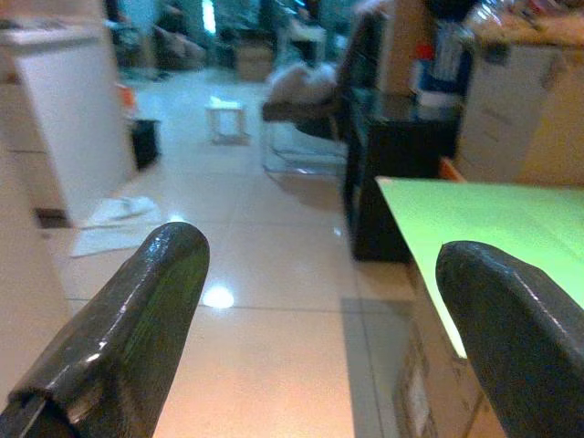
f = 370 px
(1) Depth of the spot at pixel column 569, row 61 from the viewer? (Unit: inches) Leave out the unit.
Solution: 25.8
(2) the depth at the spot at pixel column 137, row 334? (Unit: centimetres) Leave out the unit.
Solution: 6.2
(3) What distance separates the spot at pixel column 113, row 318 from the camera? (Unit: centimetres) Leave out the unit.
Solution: 6.2
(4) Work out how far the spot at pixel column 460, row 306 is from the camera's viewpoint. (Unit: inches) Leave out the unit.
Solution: 3.6
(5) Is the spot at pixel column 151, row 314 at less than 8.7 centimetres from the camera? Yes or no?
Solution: Yes.
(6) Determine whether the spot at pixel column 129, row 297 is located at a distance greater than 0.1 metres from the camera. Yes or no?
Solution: No.
